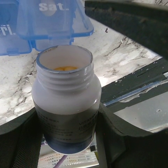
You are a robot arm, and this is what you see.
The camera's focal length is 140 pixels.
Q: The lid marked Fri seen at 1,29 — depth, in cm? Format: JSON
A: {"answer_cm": 7.9}
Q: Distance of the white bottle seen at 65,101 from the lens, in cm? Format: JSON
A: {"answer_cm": 8.1}
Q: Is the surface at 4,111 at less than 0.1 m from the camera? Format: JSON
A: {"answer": false}
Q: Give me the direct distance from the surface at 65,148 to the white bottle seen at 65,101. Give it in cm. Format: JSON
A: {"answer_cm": 5.0}
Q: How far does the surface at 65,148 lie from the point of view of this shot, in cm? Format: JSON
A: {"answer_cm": 10.9}
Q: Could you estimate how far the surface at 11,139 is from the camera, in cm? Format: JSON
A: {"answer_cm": 6.3}
